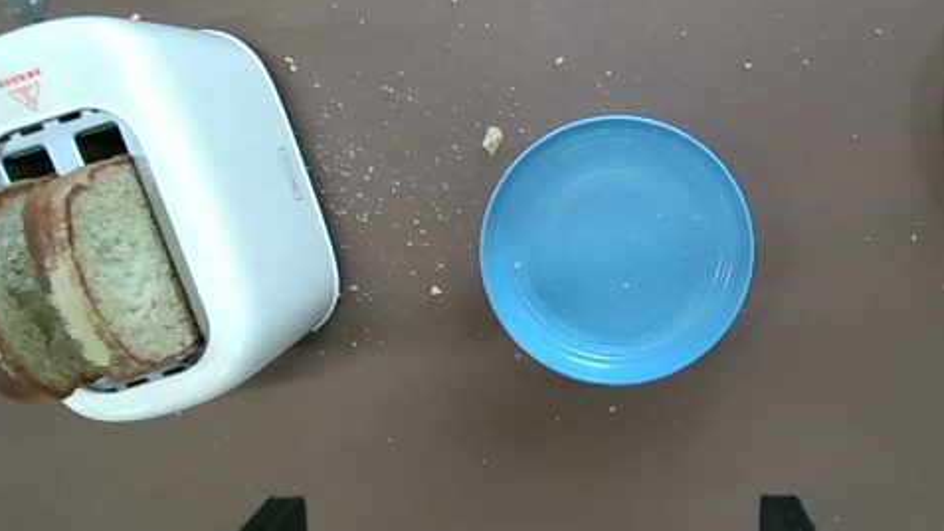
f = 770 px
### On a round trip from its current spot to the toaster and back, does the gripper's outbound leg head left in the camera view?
Yes.

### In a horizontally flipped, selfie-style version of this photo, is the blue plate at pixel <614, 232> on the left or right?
Left.

